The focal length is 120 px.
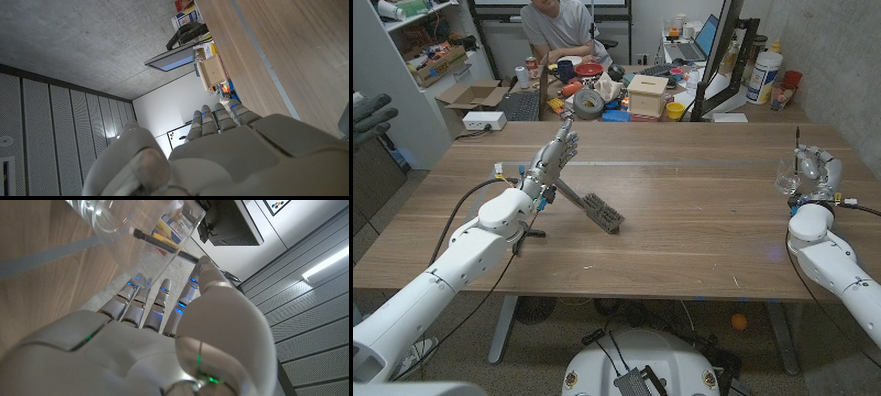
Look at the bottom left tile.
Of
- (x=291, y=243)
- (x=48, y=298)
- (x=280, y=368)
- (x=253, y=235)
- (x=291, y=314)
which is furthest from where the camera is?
(x=291, y=243)

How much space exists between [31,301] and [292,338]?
177.9cm

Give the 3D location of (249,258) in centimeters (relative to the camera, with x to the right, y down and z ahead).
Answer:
(130.3, -66.1, 203.5)

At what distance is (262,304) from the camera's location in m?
1.695

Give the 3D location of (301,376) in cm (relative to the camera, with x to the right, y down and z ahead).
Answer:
(108.4, 58.9, 101.5)

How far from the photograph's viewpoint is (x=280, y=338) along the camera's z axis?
50.95 inches

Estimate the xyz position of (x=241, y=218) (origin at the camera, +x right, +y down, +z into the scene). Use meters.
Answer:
(0.315, -0.348, 0.550)

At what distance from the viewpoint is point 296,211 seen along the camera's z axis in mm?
1612

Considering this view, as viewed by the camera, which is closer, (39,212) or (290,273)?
(39,212)

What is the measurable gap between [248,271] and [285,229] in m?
0.675

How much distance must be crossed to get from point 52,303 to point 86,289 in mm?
96

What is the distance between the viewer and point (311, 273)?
4.287ft

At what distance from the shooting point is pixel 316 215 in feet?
5.236

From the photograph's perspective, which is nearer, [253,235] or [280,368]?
[253,235]

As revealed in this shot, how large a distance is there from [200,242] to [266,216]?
36.20 inches

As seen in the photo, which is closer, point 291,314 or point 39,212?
point 39,212

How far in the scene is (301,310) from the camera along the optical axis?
128.4 cm

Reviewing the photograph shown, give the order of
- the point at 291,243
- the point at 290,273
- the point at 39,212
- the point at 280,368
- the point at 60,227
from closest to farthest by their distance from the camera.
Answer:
the point at 39,212 → the point at 60,227 → the point at 280,368 → the point at 290,273 → the point at 291,243

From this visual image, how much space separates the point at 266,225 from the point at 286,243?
1.390ft

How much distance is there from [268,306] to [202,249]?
127.3 centimetres

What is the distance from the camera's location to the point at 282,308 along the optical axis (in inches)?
56.86

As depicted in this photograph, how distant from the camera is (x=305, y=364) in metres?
1.039

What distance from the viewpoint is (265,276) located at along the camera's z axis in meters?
1.920
